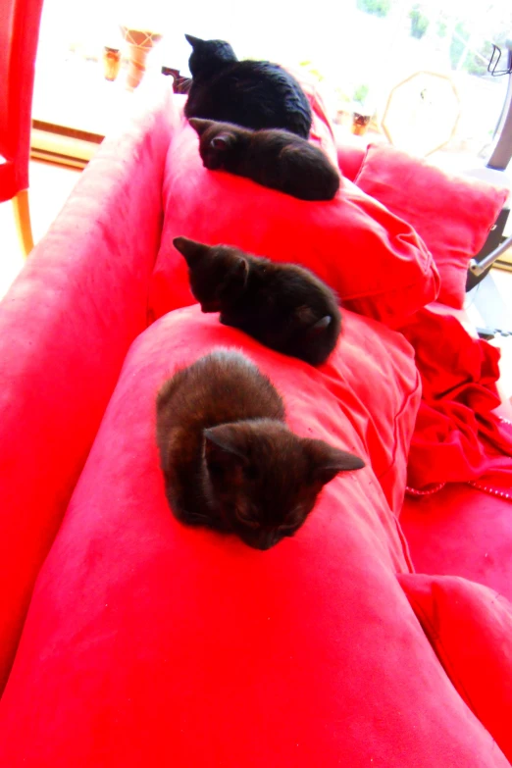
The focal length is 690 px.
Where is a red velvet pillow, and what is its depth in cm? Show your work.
Location: (290, 235)
Edge pixels: (165, 202), (437, 277)
Size in the image = √((437 − 165)² + (277 − 202)²) = 282 px
True size ≈ 47.8 cm
Distance = focal length × true size ÷ size in the image = 690 × 47.8 ÷ 282 = 117.0 cm
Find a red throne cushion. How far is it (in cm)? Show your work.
Location: (434, 211)
Edge pixels: (373, 144), (475, 254)
Size in the image = √((475 − 373)² + (254 − 144)²) = 150 px
True size ≈ 32.4 cm
Distance = focal length × true size ÷ size in the image = 690 × 32.4 ÷ 150 = 149.0 cm
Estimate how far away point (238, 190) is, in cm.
116.9
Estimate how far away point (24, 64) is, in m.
1.330
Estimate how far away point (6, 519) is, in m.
0.716
